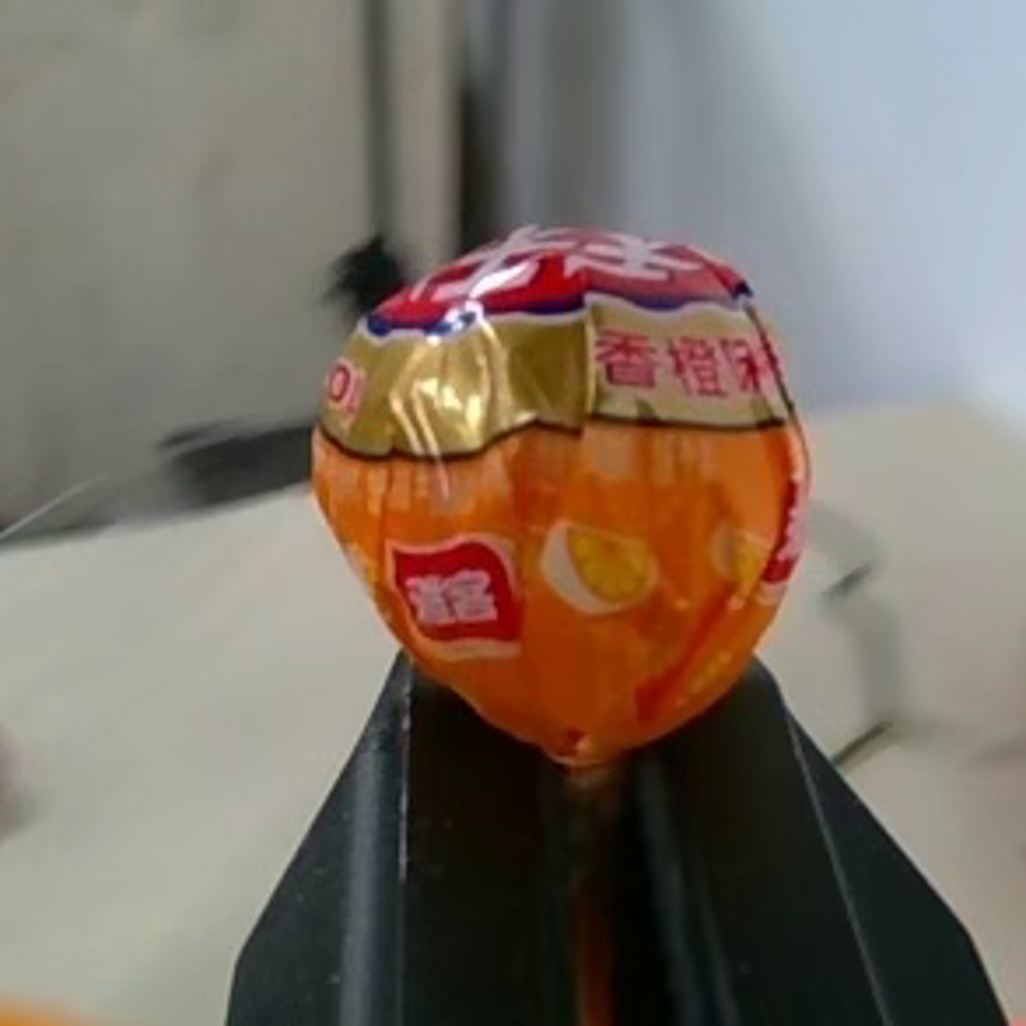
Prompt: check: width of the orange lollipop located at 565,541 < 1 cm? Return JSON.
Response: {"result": false}

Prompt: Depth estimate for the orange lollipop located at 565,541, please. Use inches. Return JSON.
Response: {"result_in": 2.6}

